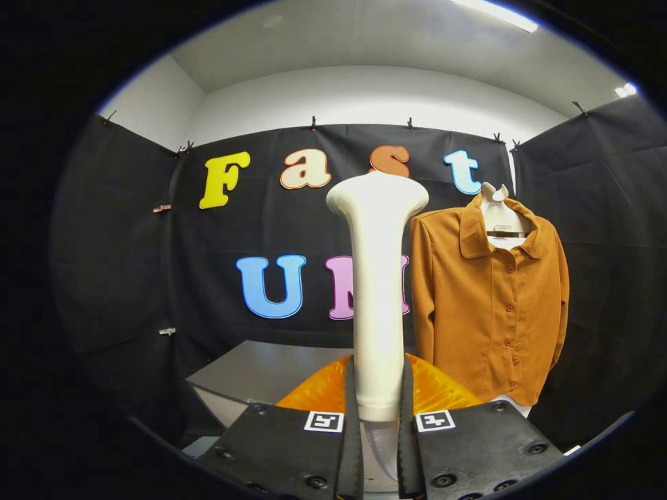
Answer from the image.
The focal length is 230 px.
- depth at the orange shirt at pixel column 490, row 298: 39.2 cm
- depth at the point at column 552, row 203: 70.4 cm
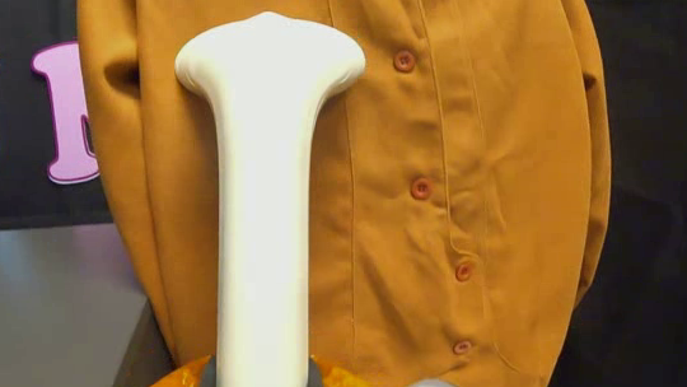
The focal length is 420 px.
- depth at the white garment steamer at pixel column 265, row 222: 13.2 cm
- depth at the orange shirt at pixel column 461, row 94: 30.8 cm
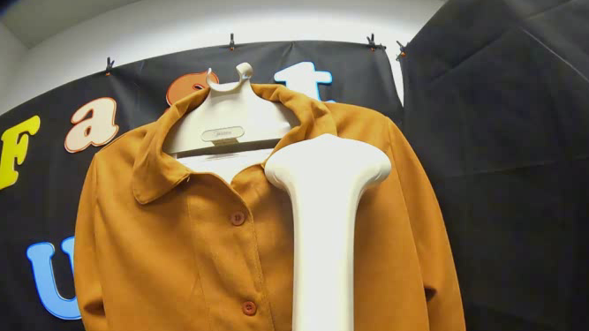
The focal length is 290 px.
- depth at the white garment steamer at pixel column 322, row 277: 11.8 cm
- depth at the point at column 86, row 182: 32.7 cm
